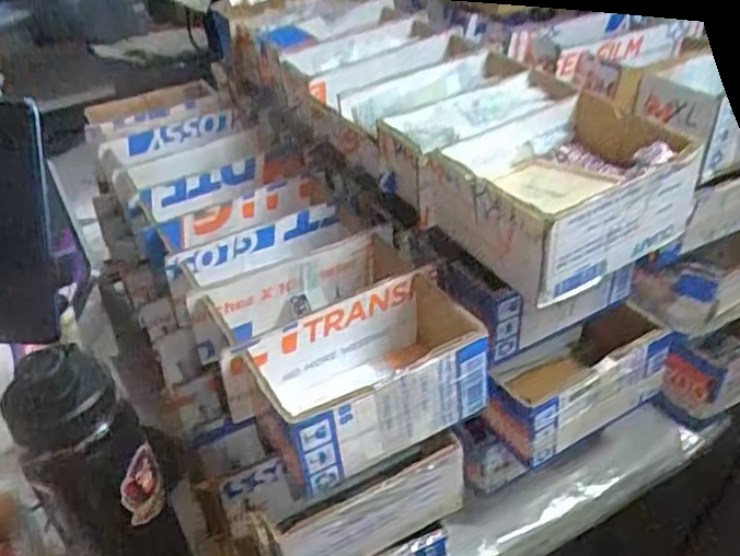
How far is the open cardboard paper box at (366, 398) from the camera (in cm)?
50.6
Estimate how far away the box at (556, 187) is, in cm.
56.5
